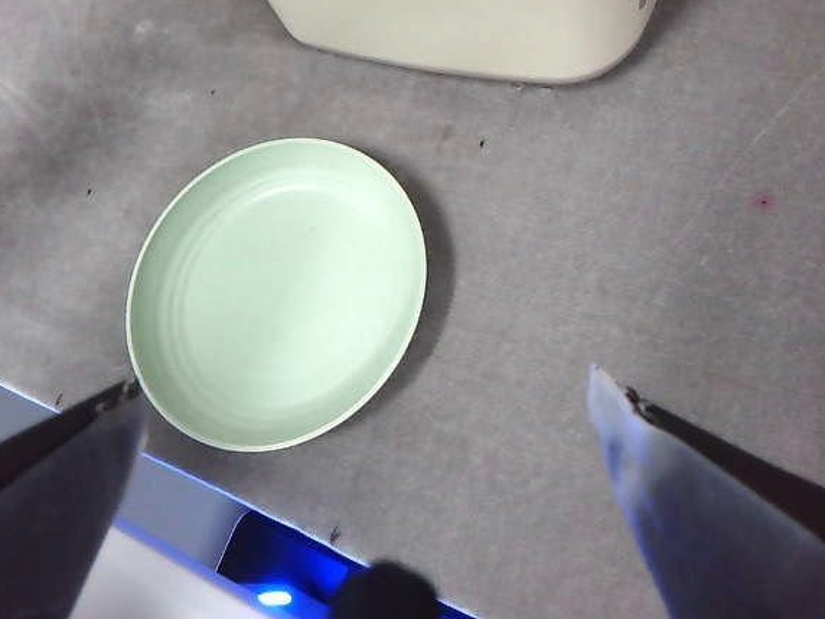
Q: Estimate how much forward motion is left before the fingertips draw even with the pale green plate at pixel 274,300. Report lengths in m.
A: 0.261 m
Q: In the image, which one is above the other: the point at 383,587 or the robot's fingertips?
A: the robot's fingertips
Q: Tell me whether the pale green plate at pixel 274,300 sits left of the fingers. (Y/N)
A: Y
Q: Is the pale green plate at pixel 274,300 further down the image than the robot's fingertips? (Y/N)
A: N
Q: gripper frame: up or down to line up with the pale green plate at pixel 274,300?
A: down
